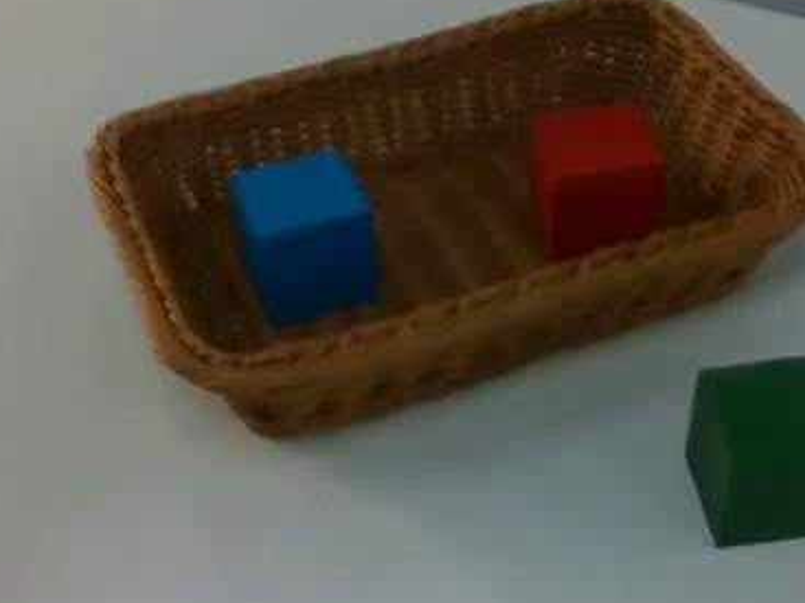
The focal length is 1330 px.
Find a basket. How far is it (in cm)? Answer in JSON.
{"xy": [411, 367], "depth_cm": 52.9}
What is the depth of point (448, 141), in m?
0.653
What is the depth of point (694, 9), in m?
0.768
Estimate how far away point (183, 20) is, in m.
0.779
